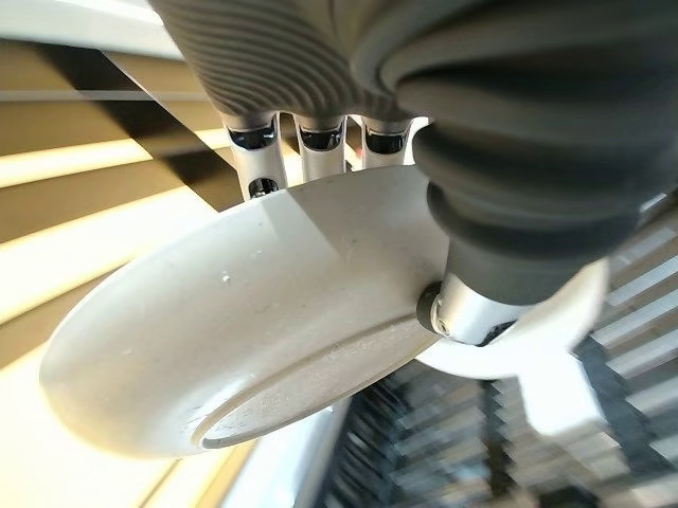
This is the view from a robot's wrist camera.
how far away is the surface at 362,272 from the camera in this shot
(A) 105 mm
(B) 178 mm
(A) 105 mm
What distance separates the surface at 293,238 from the camera?
(A) 183 mm
(B) 343 mm
(C) 98 mm
(D) 52 mm
(C) 98 mm
Range to the surface at 125,298?
(A) 375 mm
(B) 191 mm
(C) 97 mm
(C) 97 mm
Camera distance of the surface at 372,346?
(A) 354 mm
(B) 167 mm
(B) 167 mm
